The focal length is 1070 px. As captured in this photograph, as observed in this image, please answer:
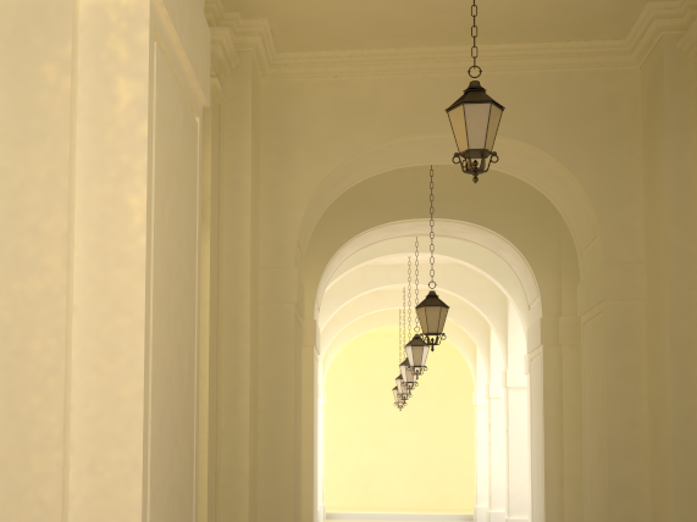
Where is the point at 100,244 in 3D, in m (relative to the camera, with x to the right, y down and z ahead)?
(-1.01, -0.07, 4.32)

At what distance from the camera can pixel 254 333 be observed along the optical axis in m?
12.3

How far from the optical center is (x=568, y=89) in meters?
13.3

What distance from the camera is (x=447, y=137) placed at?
44.1 ft

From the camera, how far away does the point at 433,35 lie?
42.3ft

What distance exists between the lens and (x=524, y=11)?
1230cm

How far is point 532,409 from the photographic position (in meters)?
18.1

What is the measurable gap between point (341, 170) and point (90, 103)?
9100 millimetres

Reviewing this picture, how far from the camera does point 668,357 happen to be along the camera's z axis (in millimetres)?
11735

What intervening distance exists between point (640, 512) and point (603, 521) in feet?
1.48

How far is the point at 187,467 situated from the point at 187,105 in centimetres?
181

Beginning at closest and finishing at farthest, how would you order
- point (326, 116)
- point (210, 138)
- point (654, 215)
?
point (210, 138) → point (654, 215) → point (326, 116)

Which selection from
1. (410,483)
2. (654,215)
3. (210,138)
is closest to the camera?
(210,138)

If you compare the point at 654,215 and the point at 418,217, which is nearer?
the point at 654,215

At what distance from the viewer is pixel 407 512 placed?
34155 millimetres

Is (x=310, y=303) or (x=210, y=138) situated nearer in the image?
(x=210, y=138)

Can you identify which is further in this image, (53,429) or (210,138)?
(210,138)

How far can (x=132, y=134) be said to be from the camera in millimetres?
4402

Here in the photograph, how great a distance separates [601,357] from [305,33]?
5.12m

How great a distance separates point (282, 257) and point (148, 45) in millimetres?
8538

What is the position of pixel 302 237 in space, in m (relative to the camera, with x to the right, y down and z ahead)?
(-0.59, -0.29, 13.55)

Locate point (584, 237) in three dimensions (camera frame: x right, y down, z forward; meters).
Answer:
(2.90, -0.27, 13.78)

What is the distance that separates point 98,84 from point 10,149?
17.9 inches
